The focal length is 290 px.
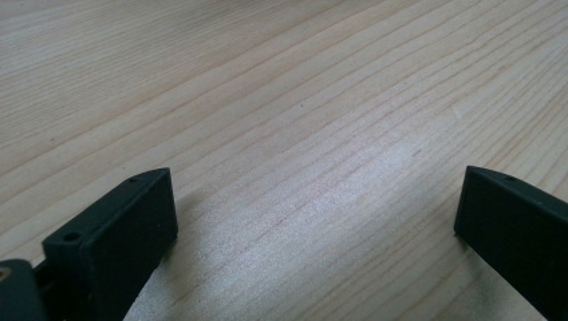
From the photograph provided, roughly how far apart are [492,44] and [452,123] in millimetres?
76

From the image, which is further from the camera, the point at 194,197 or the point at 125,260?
the point at 194,197

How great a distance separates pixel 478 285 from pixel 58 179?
0.200 m

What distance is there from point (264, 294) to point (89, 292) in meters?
0.074

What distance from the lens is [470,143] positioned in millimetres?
155

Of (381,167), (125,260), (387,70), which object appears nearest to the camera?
(125,260)

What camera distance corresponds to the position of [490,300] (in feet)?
0.393

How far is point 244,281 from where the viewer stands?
12.3cm

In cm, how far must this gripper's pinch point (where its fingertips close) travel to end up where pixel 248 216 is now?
3.9

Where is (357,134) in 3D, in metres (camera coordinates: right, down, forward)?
(0.039, -0.014, 0.156)

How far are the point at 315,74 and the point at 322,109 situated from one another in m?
0.026

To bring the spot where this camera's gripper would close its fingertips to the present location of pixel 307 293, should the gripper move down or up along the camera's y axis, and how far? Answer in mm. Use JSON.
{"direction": "down", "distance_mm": 48}

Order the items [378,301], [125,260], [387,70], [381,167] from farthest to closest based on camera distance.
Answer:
[387,70]
[381,167]
[378,301]
[125,260]

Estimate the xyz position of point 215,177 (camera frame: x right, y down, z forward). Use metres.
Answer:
(-0.034, 0.008, 0.144)

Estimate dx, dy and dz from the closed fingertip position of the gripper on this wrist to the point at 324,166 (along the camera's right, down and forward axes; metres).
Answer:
(0.011, -0.005, 0.034)

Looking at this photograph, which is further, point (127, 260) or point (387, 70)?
point (387, 70)

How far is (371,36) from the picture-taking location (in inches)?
7.49

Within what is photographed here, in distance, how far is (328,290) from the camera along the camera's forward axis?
12.1 centimetres

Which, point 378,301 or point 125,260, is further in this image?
point 378,301

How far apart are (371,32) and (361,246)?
5.53 inches

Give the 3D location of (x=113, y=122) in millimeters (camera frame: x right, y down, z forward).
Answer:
(-93, -21, 158)

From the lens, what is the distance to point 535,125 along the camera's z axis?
6.31 inches

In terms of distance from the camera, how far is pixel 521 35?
0.634 ft

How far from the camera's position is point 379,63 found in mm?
180

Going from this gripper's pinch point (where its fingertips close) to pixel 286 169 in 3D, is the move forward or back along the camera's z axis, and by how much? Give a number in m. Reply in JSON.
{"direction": "forward", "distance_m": 0.033}

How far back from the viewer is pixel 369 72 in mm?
176

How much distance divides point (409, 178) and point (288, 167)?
0.198 ft
